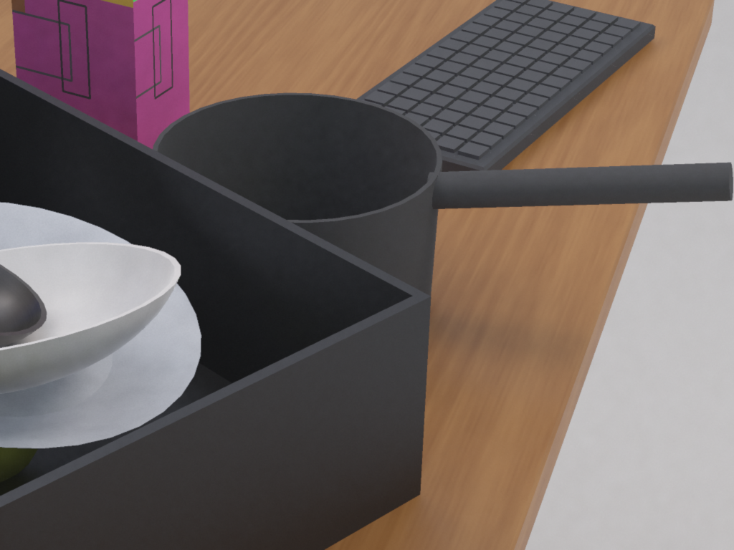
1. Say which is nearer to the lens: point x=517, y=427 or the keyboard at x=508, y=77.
point x=517, y=427
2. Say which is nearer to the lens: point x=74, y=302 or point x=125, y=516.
point x=125, y=516
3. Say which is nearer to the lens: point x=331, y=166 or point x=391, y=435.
point x=391, y=435
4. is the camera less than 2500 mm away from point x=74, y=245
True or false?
true
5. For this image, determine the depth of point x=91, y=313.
994 mm
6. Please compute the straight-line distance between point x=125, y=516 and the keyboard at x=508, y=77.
666 mm
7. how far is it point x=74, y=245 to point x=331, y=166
256 mm
